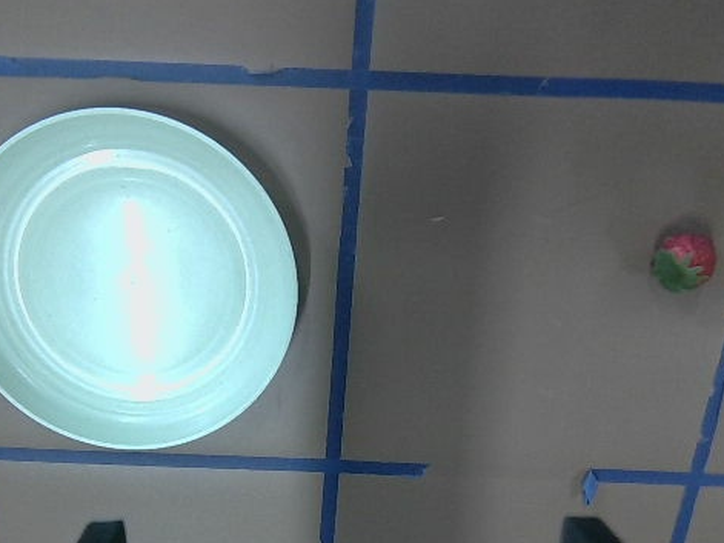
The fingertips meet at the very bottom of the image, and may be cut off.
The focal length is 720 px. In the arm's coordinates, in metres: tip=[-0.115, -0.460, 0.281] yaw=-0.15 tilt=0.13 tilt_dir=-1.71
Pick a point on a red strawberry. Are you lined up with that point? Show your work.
Red strawberry: pixel (683, 263)
Where the gripper would land: (318, 270)
Error right in the image ≈ 0.199 m
Error up in the image ≈ 0.008 m
Image right, in the arm's axes = (cos(yaw), sin(yaw)) = (cos(-0.15), sin(-0.15)) = (0.989, -0.149)
Image up, in the arm's axes = (-sin(yaw), cos(yaw)) = (0.149, 0.989)
Move = error right × image right + error up × image up = 0.199 × (0.989, -0.149) + 0.008 × (0.149, 0.989) = (0.198, -0.022) m
New position = tip + move = (-0.115, -0.460) + (0.198, -0.022) = (0.083, -0.482) m
Distance to move = √(0.198² + (-0.022)²) = 0.199 m
Lined up (within 0.02 m)? 0.199 ≥ 0.02, so no
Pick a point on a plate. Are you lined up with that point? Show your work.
Plate: pixel (122, 285)
Where the gripper would land: (318, 270)
Error right in the image ≈ -0.116 m
Error up in the image ≈ -0.005 m
Image right, in the arm's axes = (cos(yaw), sin(yaw)) = (cos(-0.15), sin(-0.15)) = (0.989, -0.149)
Image up, in the arm's axes = (-sin(yaw), cos(yaw)) = (0.149, 0.989)
Move = error right × image right + error up × image up = -0.116 × (0.989, -0.149) + (-0.005) × (0.149, 0.989) = (-0.115, 0.012) m
New position = tip + move = (-0.115, -0.460) + (-0.115, 0.012) = (-0.230, -0.448) m
Distance to move = √((-0.115)² + 0.012²) = 0.116 m
Lined up (within 0.02 m)? 0.116 ≥ 0.02, so no
